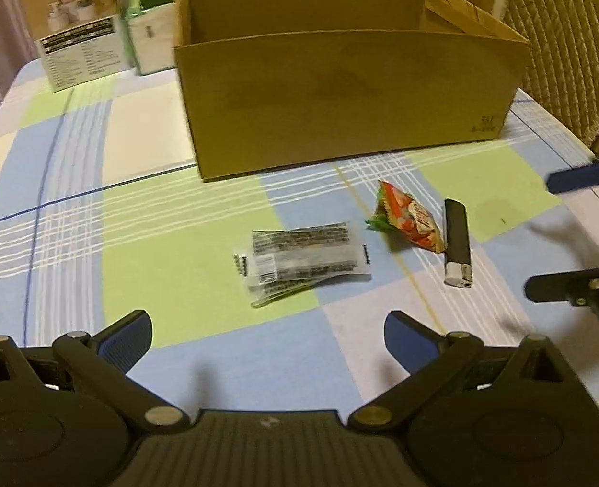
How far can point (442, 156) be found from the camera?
0.343m

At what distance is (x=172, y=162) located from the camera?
0.323 m

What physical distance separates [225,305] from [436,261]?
0.162m

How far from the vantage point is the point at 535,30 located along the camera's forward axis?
674 mm

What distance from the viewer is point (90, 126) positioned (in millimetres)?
358

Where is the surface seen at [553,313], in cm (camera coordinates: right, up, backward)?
(20.8, -5.9, -23.4)

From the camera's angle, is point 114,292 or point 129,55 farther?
point 129,55

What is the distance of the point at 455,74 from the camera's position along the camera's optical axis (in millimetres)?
275

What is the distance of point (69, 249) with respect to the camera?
258 mm

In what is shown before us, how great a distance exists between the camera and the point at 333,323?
23.3cm

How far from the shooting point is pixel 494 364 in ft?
0.272

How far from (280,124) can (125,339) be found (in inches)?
8.58

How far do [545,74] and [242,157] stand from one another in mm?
897

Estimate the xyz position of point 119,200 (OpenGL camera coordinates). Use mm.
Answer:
(-162, 38, -293)

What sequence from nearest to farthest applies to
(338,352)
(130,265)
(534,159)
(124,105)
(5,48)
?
(338,352)
(130,265)
(534,159)
(124,105)
(5,48)

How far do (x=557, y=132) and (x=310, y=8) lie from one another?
15.05 inches

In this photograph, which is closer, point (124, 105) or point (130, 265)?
point (130, 265)

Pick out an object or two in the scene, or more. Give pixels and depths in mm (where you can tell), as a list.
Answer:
- open cardboard box [345,89]: 265 mm
- clear packet [303,258]
- checked tablecloth [52,228]: 269 mm
